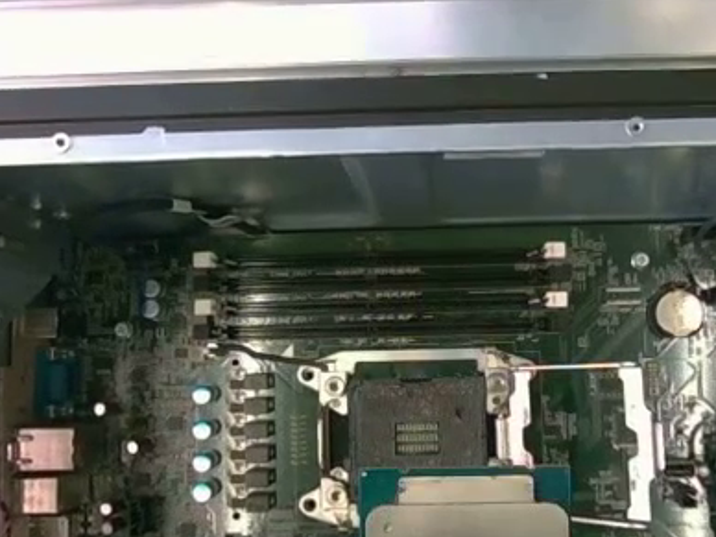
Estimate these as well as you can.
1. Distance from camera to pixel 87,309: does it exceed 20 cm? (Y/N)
Y
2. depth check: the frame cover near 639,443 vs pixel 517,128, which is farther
the frame cover near 639,443
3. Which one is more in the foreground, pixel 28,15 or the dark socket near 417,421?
the dark socket near 417,421
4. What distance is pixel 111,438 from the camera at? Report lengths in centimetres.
32.5 cm
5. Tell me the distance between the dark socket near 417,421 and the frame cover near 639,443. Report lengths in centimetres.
9.5 cm
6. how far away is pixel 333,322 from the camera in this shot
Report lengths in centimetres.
32.0 cm
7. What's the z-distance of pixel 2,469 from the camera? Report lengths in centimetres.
29.4 cm
